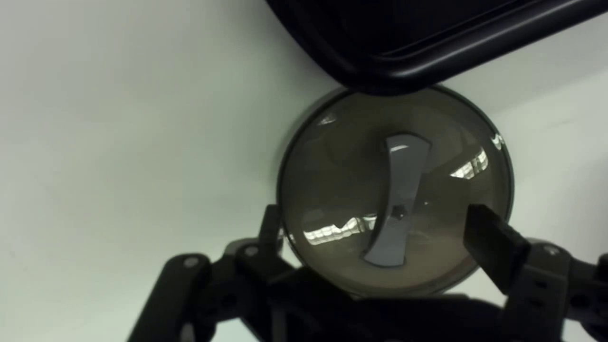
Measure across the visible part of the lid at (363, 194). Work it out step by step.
Actual span ~ 11.5 cm
Endpoints: (277, 199), (513, 186)
Span in pixels = sqrt((513 - 277)**2 + (199 - 186)**2) = 236 px
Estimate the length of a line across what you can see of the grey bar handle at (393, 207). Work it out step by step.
Actual span ~ 6.9 cm
Endpoints: (380, 266), (410, 134)
Span in pixels = sqrt((410 - 380)**2 + (266 - 134)**2) = 135 px
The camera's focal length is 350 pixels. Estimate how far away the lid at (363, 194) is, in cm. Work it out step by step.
Distance from the camera = focal length * actual span / span in pixels = 350 * 11.5 / 236 = 17.1 cm
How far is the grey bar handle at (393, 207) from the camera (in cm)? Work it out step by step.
Distance from the camera = focal length * actual span / span in pixels = 350 * 6.9 / 135 = 17.9 cm
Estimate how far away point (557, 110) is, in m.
0.159
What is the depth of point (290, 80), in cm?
16.1
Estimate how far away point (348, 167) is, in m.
0.168
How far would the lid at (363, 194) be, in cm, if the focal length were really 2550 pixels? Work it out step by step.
Distance from the camera = focal length * actual span / span in pixels = 2550 * 11.5 / 236 = 124.3 cm
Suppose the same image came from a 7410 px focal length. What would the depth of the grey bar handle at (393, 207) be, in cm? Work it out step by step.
Distance from the camera = focal length * actual span / span in pixels = 7410 * 6.9 / 135 = 378.7 cm
